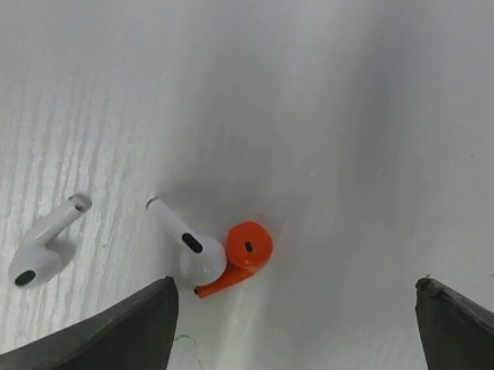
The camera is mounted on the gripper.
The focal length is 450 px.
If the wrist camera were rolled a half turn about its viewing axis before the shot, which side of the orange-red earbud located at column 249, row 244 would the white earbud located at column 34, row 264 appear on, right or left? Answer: right
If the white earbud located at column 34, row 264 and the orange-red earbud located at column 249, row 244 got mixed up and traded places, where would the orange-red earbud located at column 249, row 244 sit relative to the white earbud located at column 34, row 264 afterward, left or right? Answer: left
